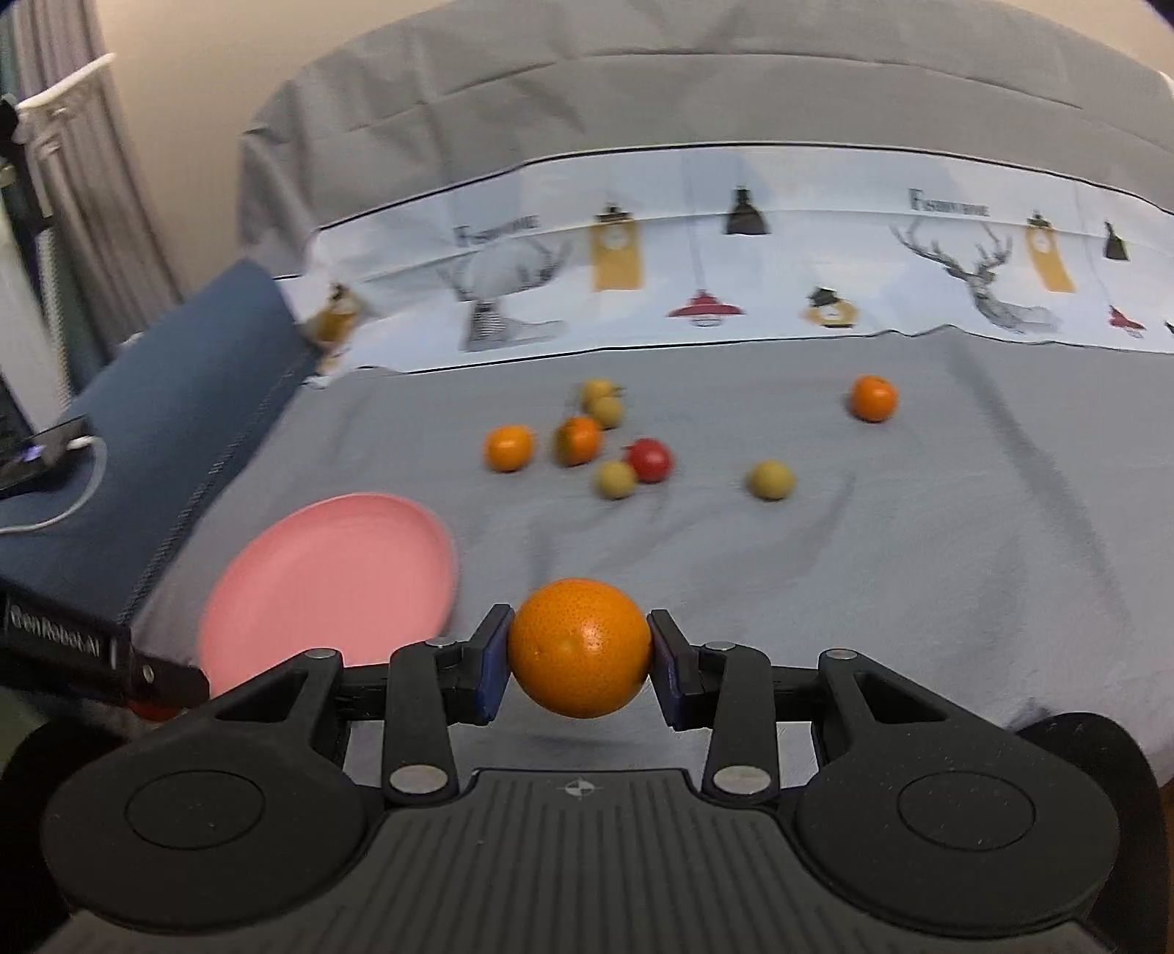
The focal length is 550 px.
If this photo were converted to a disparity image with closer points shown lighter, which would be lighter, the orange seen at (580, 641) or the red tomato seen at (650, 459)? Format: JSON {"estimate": "the orange"}
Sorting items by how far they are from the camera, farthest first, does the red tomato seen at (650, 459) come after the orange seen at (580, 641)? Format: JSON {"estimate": "no"}
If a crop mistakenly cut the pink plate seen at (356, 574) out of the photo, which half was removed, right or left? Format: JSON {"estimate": "left"}
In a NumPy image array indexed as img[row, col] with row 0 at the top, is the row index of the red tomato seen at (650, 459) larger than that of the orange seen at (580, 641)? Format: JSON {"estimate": "no"}
